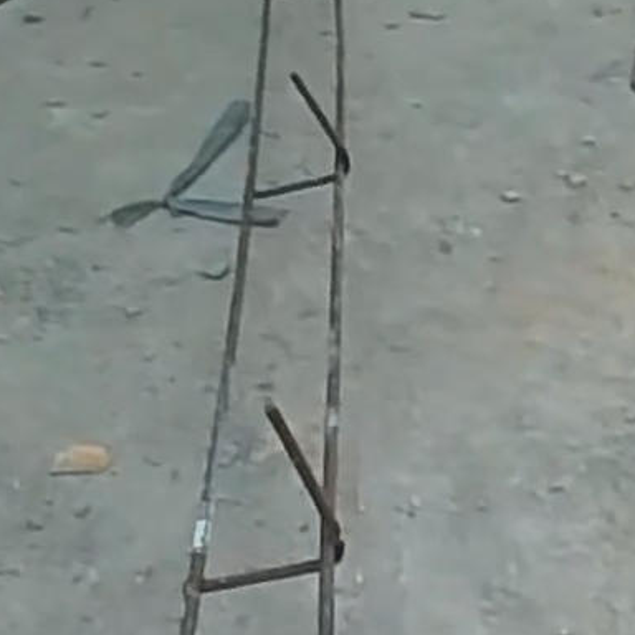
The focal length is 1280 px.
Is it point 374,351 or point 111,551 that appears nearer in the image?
point 111,551

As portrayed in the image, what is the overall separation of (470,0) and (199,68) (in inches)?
9.17

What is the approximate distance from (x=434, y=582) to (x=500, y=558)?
0.105 ft

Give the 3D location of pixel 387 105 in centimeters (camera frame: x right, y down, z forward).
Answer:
(4.7, -14.3, 86.6)

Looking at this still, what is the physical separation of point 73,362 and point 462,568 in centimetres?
22.6

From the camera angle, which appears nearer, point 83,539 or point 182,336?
point 83,539

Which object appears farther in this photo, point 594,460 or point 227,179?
point 227,179

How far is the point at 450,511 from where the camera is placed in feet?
1.90

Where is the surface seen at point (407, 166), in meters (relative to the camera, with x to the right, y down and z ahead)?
(0.055, -0.094, 0.807)

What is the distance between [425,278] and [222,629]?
0.865 ft

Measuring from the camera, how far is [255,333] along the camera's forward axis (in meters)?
0.67

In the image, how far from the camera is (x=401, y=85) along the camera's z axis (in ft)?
2.91

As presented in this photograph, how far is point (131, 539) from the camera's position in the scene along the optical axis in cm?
55.8

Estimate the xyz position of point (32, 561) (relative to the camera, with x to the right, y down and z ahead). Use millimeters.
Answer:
(-123, 106, 548)

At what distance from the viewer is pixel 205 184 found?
0.78 m

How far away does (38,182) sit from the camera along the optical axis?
78.9 cm

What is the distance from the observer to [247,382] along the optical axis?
643mm

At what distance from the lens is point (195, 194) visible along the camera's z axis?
768mm

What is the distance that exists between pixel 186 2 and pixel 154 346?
436 millimetres

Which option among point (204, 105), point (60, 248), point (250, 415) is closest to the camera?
point (250, 415)

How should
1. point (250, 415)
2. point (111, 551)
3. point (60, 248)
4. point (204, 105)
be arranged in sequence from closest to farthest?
point (111, 551)
point (250, 415)
point (60, 248)
point (204, 105)

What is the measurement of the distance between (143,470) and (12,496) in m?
0.06

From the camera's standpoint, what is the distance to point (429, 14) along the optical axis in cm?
99.1
